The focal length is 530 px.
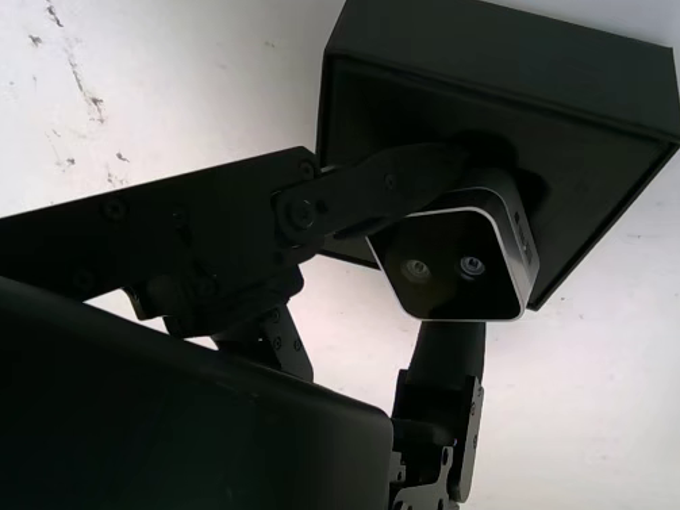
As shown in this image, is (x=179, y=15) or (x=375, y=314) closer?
(x=179, y=15)

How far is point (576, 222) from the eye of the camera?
0.15m

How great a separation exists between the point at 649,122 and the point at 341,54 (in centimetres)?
7.3

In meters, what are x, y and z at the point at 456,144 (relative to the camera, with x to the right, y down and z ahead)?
(0.030, -0.028, 0.136)

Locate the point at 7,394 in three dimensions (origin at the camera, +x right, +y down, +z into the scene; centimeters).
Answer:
(-3.1, 1.3, 5.0)

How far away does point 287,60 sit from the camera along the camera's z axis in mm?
177

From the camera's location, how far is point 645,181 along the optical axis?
0.13 m

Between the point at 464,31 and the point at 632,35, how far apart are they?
48 mm

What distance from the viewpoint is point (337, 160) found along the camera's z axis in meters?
0.15

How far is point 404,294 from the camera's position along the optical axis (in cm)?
15.6

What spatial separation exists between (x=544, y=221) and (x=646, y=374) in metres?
0.17

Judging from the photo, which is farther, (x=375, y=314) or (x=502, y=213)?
(x=375, y=314)

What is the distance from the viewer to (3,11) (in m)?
0.19

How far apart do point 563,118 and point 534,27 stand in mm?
31

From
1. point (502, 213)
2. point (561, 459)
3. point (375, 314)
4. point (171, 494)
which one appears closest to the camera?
point (171, 494)

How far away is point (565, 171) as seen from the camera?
13.6cm

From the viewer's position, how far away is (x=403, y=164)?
11.4cm
